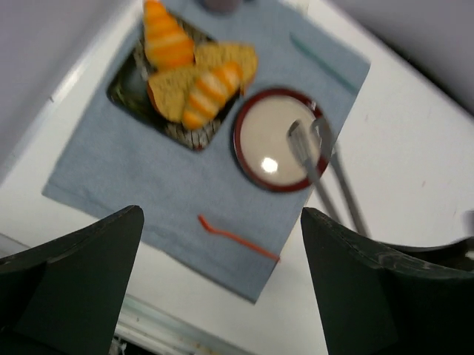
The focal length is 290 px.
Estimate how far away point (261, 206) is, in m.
0.544
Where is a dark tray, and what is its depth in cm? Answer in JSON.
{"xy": [127, 94], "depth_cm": 48.2}
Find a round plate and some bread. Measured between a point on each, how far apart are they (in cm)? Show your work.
Round plate: at (265, 117), depth ≈ 55.3 cm
Bread: at (170, 85), depth ≈ 46.4 cm
Difference across the image ≈ 16.5 cm
Depth difference = 55.3 − 46.4 = 8.9 cm
Total distance = √(difference across the image² + depth difference²) = √(16.5² + 8.9²) = 18.7 cm
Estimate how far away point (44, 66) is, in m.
0.444
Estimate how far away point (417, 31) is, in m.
0.602
